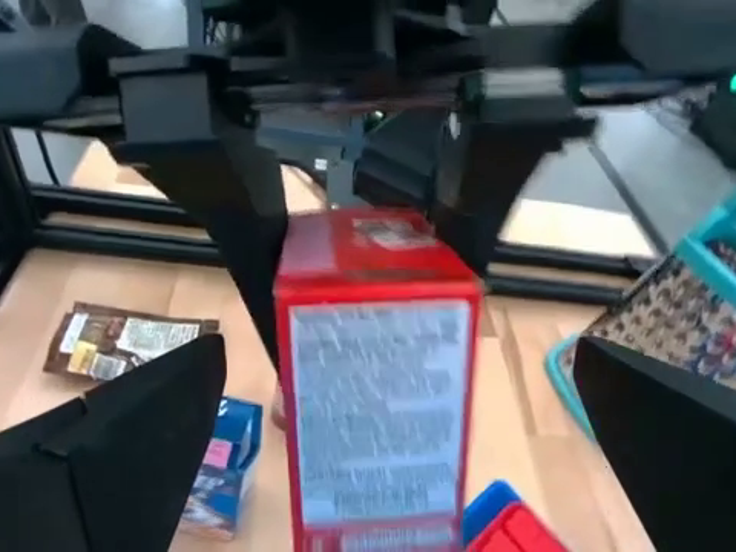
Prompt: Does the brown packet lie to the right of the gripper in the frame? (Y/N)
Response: N

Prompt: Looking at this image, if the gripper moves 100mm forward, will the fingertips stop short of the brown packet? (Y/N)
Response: Y

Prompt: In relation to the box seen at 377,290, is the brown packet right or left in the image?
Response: Left

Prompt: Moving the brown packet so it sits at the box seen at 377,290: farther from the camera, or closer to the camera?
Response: Closer

